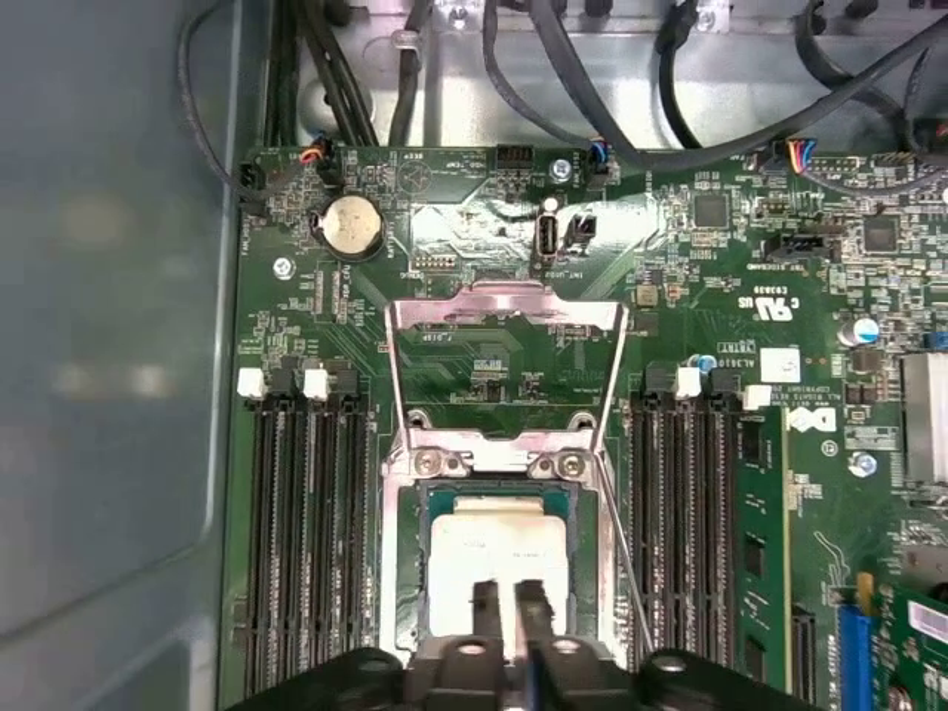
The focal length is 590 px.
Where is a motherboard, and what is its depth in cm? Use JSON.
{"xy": [587, 376], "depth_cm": 19.7}
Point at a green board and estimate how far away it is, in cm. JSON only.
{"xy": [676, 252], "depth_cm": 20.0}
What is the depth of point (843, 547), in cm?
19.1
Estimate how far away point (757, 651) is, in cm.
17.1
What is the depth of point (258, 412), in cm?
18.7
